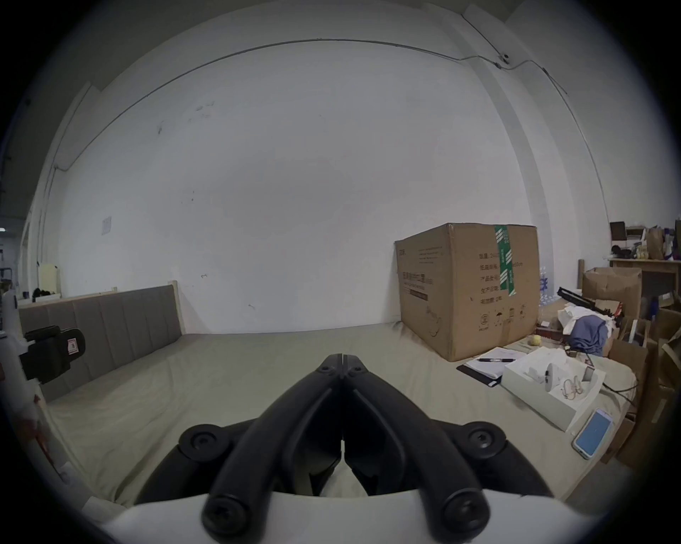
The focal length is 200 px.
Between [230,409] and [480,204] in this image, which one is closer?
[230,409]

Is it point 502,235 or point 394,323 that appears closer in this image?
point 502,235

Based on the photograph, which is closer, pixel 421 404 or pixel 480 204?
pixel 421 404

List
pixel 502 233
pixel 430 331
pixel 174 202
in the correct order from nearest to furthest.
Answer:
pixel 502 233
pixel 430 331
pixel 174 202

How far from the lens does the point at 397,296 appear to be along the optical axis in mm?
1226

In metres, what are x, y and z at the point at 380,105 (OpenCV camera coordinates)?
(0.308, -1.272, 1.167)

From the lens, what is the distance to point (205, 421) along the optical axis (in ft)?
1.161

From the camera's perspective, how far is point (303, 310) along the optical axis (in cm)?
119.6

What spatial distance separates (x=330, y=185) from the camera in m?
1.181

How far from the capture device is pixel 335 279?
1.203m

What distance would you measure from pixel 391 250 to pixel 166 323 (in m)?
1.527

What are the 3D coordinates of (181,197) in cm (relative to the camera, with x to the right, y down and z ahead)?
(-116.8, -55.5, 111.7)

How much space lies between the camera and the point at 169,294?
40.91 inches

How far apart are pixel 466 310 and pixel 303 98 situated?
5.616 ft

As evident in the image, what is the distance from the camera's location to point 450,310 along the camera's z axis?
632 mm

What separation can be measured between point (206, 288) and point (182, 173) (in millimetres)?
923

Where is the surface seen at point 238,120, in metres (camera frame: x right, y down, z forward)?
(-0.770, -1.154, 1.124)

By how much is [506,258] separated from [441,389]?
54.6 cm

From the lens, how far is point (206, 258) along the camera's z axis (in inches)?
45.33

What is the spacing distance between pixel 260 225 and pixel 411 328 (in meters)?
1.075

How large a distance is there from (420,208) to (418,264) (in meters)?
0.516

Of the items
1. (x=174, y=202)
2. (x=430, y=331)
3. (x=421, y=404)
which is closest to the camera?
(x=421, y=404)

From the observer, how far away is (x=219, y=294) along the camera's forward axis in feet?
3.818
